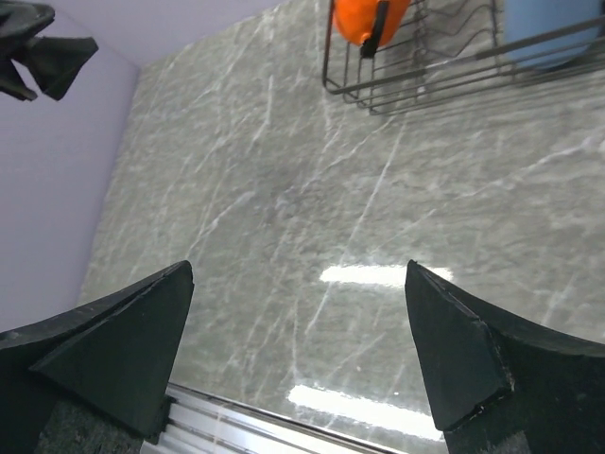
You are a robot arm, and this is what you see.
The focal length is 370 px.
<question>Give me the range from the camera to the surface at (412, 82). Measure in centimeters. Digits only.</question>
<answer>50.1</answer>
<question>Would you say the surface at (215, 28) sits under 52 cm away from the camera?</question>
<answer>no</answer>
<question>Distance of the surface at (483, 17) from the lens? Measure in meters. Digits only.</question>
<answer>0.468</answer>
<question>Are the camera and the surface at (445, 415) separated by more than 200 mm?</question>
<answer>no</answer>
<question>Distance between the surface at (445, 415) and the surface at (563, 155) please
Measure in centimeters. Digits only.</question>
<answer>37.6</answer>
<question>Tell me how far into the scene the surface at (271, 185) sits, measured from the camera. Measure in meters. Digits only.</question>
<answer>0.587</answer>
